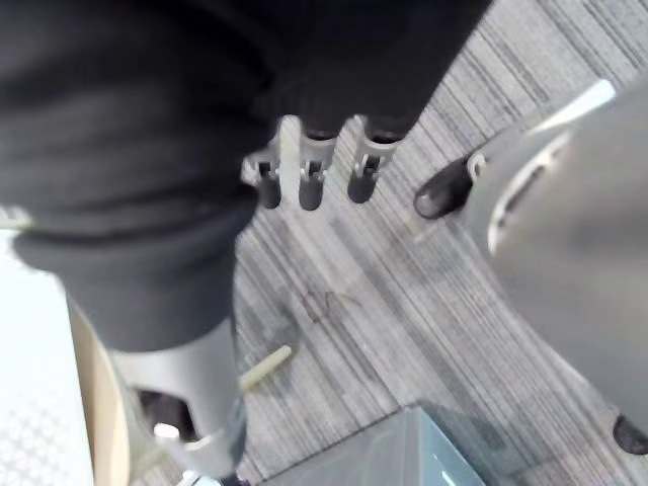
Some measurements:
Q: Check: point (x=439, y=23) nearer than 12 cm to camera? True or false?
A: True.
Q: How far apart are point (x=36, y=328) and point (x=439, y=23) in real space, point to point?
A: ~35.3 cm
Q: From the camera, how far is point (x=550, y=219)?
A: The depth is 13.4 cm.
Q: What's the depth to point (x=535, y=282)?
A: Looks like 14.5 cm.
Q: depth check: point (x=602, y=355) vs point (x=239, y=267), which is farther
A: Probably point (x=239, y=267).
Q: Does the camera see point (x=36, y=328) at a greater distance than point (x=612, y=326)? True or false?
A: True.
Q: How distant is point (x=550, y=219) from point (x=602, y=355)?
A: Around 5.8 cm.
